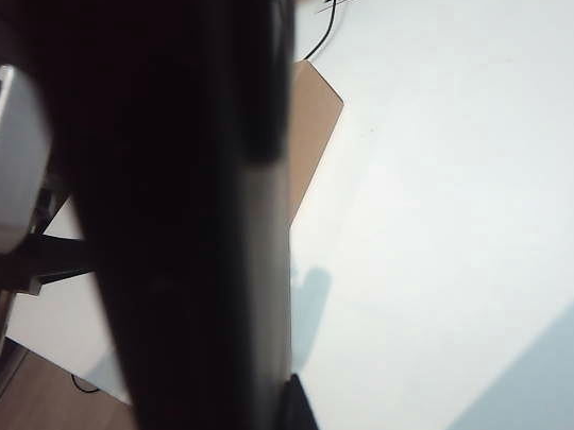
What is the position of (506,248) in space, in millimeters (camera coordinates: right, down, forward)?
(135, 21, 293)

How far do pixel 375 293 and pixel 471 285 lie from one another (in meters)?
0.069

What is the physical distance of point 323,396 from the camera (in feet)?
1.046

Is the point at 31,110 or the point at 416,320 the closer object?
the point at 31,110

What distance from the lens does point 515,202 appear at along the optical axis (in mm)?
307

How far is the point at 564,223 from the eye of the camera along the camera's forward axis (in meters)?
0.278

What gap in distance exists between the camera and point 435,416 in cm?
26.4

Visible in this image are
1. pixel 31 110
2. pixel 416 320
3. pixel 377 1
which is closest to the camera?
pixel 31 110

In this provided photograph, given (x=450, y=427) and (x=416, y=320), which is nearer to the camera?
(x=450, y=427)

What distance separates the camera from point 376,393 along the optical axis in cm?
29.5

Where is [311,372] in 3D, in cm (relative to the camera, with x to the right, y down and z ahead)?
(1.7, 10.9, 33.6)

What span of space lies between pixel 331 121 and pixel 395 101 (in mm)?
73

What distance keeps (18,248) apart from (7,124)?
0.287ft

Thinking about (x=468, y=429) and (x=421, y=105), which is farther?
(x=421, y=105)

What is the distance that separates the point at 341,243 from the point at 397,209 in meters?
0.053

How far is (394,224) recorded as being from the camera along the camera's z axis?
365 mm

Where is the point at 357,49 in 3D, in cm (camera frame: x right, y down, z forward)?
(8.3, -19.4, 56.0)

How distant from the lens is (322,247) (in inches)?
15.88

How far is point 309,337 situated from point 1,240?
0.720ft

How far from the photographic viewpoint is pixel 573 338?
0.241 m

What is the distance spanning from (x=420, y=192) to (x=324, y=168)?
124 millimetres

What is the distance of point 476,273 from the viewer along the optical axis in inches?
11.67

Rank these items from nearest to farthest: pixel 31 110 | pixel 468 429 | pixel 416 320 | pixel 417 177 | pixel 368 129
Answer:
1. pixel 31 110
2. pixel 468 429
3. pixel 416 320
4. pixel 417 177
5. pixel 368 129
